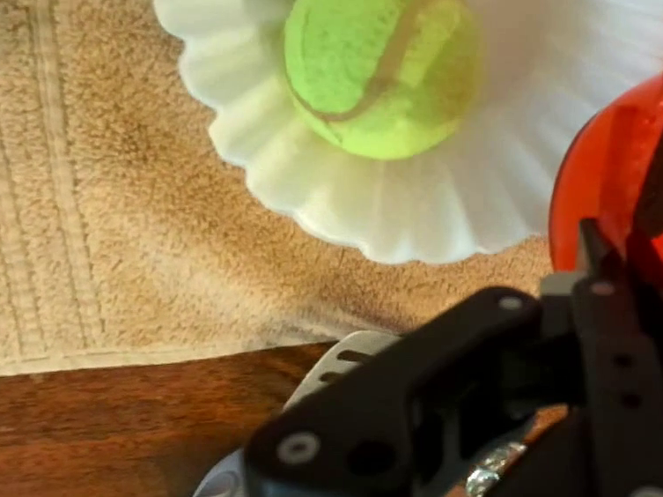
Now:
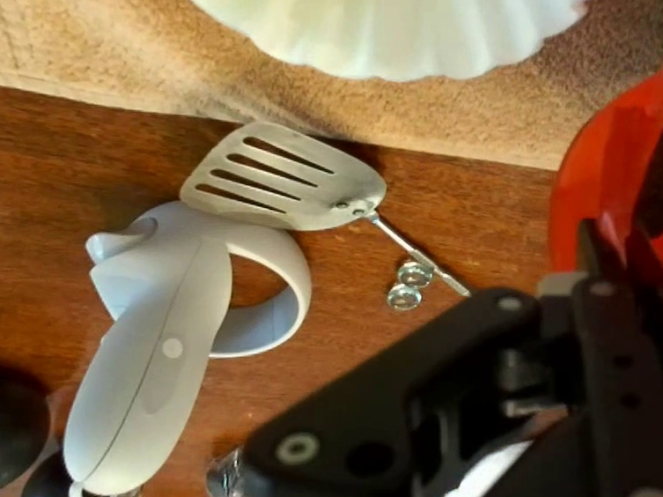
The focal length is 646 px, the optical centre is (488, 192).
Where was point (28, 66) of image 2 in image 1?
[98, 342]
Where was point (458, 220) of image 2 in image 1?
hidden
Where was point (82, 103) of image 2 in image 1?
[149, 366]
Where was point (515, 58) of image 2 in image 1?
hidden
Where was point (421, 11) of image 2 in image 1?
[494, 190]
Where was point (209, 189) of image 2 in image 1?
hidden
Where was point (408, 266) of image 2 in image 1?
hidden
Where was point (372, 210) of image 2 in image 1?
hidden
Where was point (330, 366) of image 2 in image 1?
out of view
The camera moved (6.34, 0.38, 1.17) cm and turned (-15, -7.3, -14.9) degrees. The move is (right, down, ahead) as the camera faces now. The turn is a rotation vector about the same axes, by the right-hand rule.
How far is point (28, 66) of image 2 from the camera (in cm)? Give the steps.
In image 1: (98, 342)
Lens distortion: small
Without the rotation = (98, 342) rotated by (15, 7.3, 14.9) degrees = (202, 81)
Parallax in x = 202 - 28 = 174 px
Pixels from centre = 202 - 488 = -286 px
Depth = (focal length * move right - pixels from centre * move ahead) / parallax = (646 * 6.34 - (-286) * 1.17) / 174 = (4095.64 - (-334.62)) / 174 = 4430.26 / 174 = 25.5 cm
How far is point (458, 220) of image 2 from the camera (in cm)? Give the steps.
In image 1: hidden, so can't triangulate
Depth by eye ~ 34.4 cm
